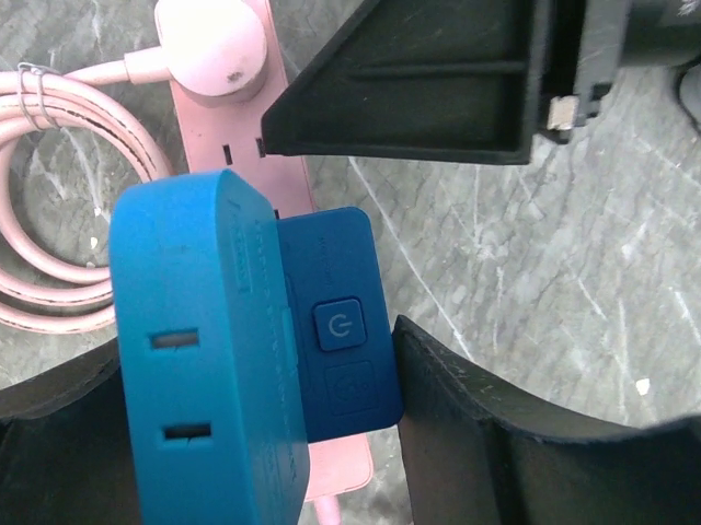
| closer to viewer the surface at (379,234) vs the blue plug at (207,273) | the blue plug at (207,273) |
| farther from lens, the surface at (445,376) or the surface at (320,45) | the surface at (320,45) |
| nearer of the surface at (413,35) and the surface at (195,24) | the surface at (413,35) |
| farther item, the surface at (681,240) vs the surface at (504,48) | the surface at (681,240) |
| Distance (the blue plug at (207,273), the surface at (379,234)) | 0.166 meters |
